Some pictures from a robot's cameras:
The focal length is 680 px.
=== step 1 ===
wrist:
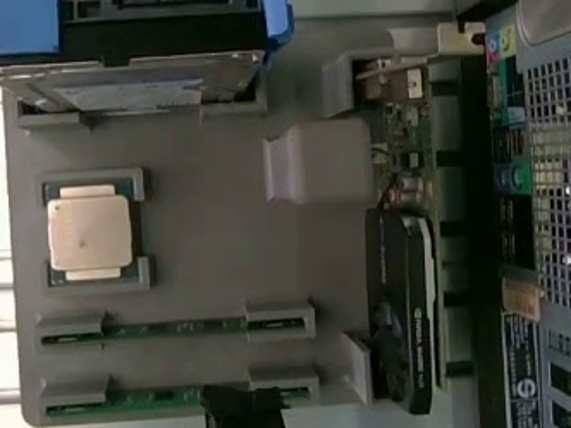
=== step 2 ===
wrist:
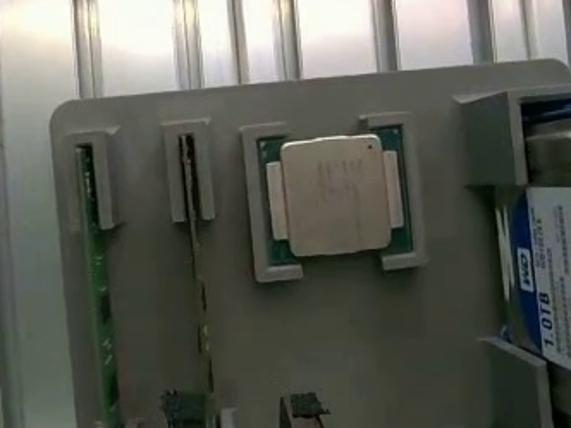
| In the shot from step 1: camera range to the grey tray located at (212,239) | 369 millimetres |
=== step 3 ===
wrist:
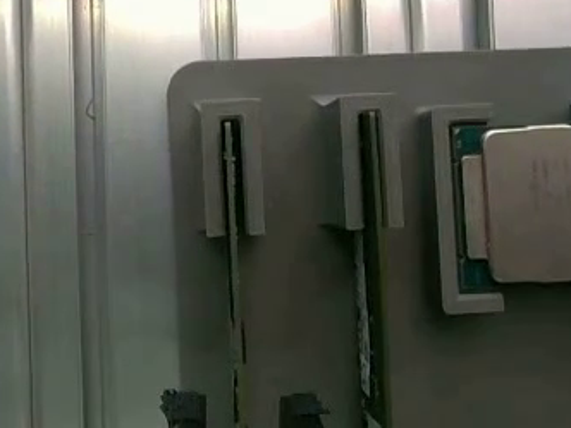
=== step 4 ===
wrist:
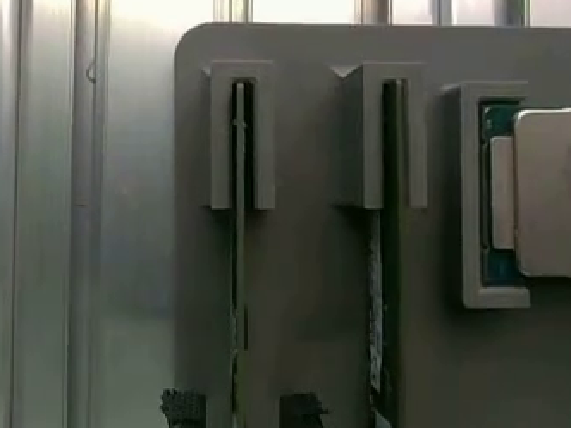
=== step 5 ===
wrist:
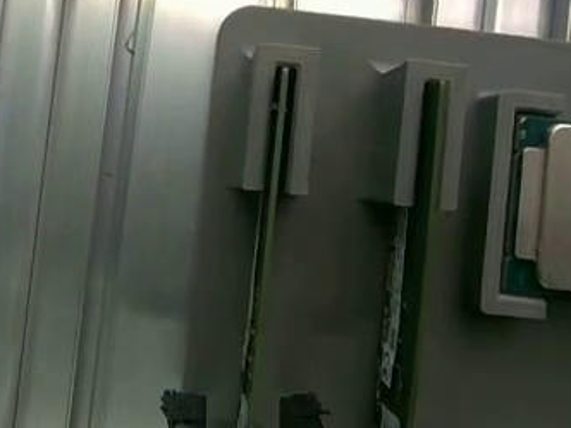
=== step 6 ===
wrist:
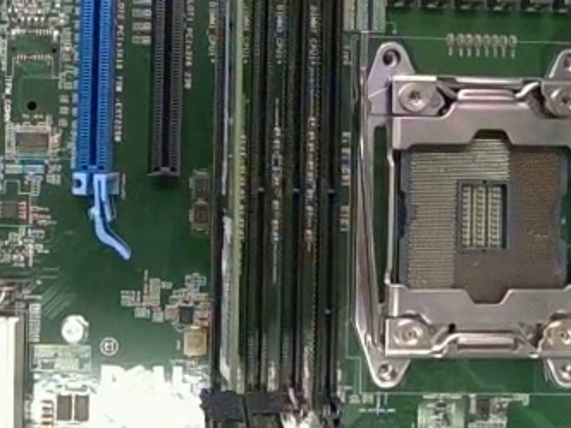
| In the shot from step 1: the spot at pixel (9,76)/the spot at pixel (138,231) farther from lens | the spot at pixel (138,231) |
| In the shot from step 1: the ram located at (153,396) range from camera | 362 millimetres |
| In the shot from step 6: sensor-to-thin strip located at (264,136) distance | 201 millimetres |
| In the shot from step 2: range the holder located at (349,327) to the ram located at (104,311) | 94 millimetres |
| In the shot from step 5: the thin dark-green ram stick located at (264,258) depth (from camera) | 159 millimetres |
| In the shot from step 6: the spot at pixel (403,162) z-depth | 206 millimetres |
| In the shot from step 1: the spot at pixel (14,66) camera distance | 212 millimetres |
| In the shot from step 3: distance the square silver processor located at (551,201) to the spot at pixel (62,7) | 151 millimetres |
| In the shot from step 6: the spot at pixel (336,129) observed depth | 204 millimetres |
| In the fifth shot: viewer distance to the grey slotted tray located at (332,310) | 186 millimetres |
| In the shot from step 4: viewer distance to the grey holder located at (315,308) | 185 millimetres |
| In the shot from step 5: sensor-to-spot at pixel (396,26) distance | 187 millimetres |
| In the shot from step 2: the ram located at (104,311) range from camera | 240 millimetres |
